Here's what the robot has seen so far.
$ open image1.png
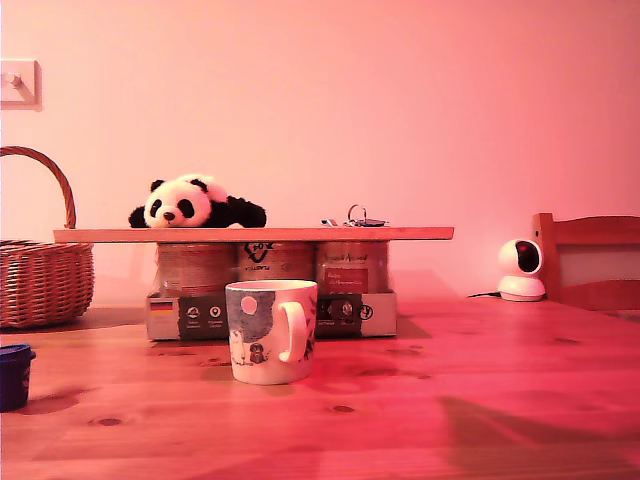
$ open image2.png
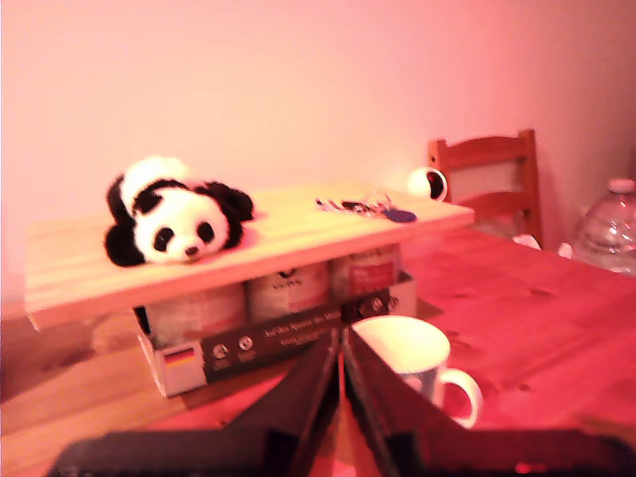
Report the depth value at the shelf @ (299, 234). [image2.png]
Approximately 0.469 m.

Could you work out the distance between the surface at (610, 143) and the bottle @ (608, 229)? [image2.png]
Approximately 0.676 m.

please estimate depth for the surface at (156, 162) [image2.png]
Approximately 0.457 m.

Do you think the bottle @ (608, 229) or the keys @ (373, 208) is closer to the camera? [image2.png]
The keys.

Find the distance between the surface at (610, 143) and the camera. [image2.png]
Approximately 1.465 m.

